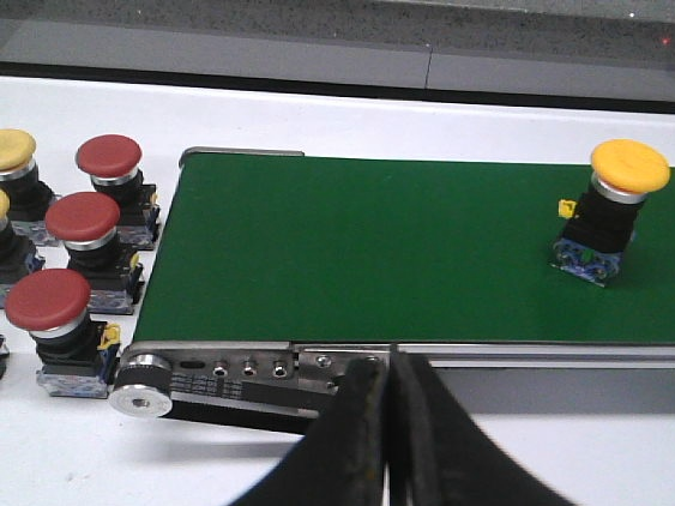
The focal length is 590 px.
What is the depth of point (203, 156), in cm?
37.9
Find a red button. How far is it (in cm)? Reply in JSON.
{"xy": [46, 299], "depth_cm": 28.9}
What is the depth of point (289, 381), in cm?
29.8
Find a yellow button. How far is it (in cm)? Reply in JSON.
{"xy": [627, 164], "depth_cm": 29.1}
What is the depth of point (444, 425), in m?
0.089
